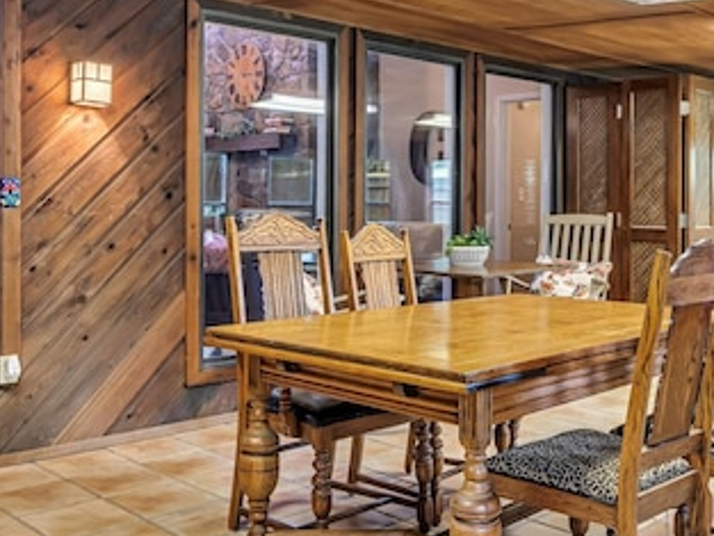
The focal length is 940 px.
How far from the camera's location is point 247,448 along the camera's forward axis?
2.79m

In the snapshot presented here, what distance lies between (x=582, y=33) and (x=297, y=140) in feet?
5.81

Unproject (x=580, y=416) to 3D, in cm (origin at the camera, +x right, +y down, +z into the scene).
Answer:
(121, 80, 503)

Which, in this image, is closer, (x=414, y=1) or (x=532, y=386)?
(x=532, y=386)

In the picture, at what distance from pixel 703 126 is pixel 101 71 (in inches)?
171

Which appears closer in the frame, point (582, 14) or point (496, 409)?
point (496, 409)

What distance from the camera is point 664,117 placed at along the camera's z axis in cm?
646

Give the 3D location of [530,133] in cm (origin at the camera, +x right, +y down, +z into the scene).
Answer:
(150, -117, 798)

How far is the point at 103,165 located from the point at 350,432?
2.10 metres

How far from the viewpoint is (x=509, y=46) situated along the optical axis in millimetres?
5957

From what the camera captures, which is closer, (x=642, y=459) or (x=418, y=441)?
(x=642, y=459)

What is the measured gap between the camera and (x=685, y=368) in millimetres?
2204

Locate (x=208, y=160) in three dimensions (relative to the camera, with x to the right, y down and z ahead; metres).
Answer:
(-0.76, -0.56, 4.91)

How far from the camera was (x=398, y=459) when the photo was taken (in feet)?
13.9

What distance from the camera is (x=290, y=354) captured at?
258cm

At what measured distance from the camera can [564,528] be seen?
3.31m

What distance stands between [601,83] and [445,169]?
5.37ft

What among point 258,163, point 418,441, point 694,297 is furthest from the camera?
point 258,163

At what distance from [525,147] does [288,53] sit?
11.0ft

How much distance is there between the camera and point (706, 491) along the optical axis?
7.78 ft

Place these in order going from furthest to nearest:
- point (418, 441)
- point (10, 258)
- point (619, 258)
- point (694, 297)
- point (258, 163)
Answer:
1. point (619, 258)
2. point (258, 163)
3. point (10, 258)
4. point (418, 441)
5. point (694, 297)

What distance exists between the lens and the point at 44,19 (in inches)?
166

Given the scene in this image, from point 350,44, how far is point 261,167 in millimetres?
877
